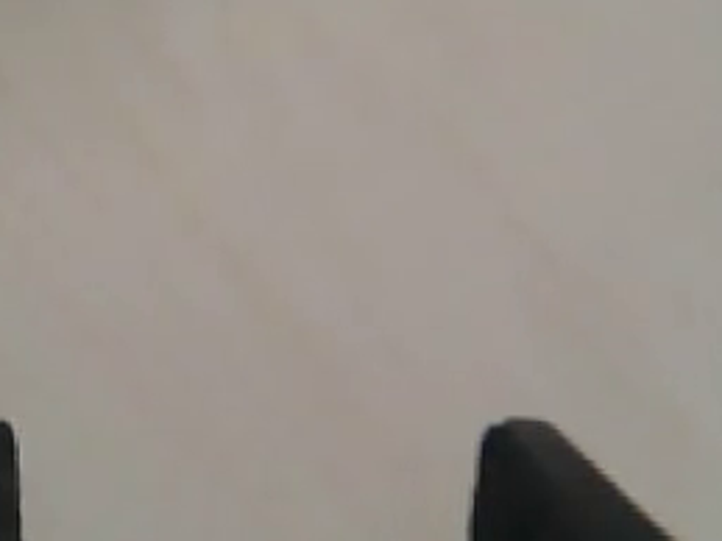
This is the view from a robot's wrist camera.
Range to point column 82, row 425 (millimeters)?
186 mm.
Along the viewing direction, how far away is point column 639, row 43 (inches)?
7.0 in.
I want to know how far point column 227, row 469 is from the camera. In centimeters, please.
18.7 cm.
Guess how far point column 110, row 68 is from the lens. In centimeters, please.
17.7 cm.
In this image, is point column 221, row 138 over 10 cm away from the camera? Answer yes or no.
Yes.
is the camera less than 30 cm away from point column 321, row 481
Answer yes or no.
Yes.
